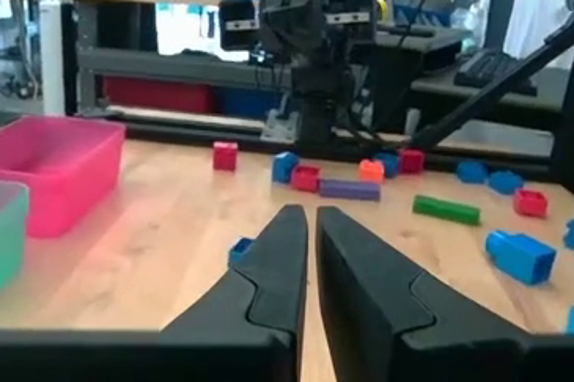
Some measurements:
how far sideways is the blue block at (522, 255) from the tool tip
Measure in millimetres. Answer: 226 right
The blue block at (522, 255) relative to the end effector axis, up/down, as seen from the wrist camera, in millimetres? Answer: 195 down
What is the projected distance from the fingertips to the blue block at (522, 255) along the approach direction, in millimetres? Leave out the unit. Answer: 307
